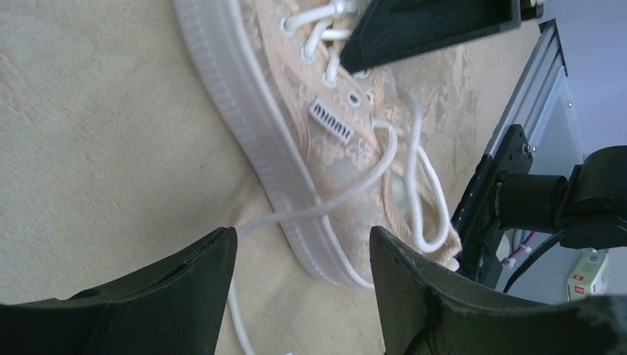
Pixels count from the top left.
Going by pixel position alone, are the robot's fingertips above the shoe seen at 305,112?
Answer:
no
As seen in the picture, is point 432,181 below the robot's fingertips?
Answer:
no
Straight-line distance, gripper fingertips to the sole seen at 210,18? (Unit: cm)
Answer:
about 10.5 cm
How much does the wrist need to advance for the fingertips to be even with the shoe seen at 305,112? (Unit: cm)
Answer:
about 4.3 cm
